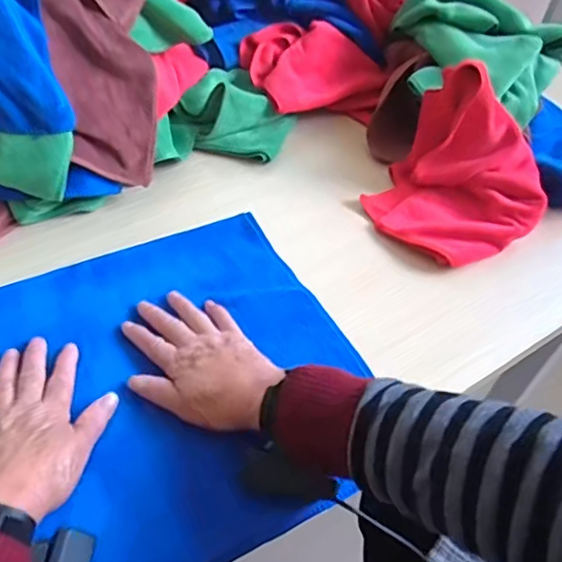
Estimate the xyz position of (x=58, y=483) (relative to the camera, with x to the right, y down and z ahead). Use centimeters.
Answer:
(-15.3, 14.0, 37.1)

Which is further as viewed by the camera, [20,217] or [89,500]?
[20,217]

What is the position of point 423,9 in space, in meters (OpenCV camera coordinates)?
(0.202, -0.384, 0.763)

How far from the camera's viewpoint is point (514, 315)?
0.63 metres

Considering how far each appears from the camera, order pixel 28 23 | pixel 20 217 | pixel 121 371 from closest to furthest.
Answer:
pixel 121 371 < pixel 28 23 < pixel 20 217

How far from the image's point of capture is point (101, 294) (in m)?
0.53

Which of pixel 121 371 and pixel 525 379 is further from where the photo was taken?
pixel 525 379

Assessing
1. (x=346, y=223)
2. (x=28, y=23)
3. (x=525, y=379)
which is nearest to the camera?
(x=28, y=23)

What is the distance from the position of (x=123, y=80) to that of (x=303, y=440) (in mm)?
447

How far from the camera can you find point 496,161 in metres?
0.65

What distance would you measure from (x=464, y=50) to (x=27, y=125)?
56.7 cm

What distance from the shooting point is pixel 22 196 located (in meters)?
0.57

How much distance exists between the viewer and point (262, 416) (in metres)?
0.39

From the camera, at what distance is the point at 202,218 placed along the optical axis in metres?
0.70

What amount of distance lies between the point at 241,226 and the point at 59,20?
0.28m

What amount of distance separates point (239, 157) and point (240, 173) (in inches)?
0.86

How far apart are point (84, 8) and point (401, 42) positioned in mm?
471

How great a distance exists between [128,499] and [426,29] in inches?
28.07

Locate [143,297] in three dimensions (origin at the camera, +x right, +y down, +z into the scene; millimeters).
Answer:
(-135, 16, 531)

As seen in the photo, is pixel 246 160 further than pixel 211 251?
Yes

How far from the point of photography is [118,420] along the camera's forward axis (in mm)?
438

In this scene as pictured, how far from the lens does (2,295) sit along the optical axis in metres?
0.51

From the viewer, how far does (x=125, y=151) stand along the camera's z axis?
0.62 metres
